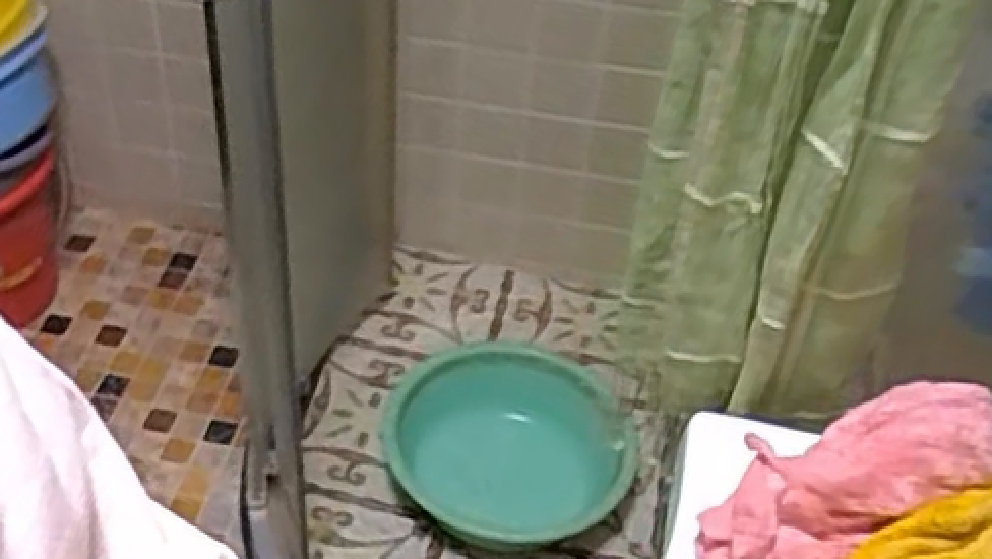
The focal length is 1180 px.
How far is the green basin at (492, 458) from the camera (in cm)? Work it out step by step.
Edges: (381, 445), (636, 445)
Physical size ≈ 38.1 cm
Apparent size = 636 - 381 = 255 px
Distance from the camera = focal length × physical size / apparent size = 1180 × 38.1 / 255 = 176.3 cm
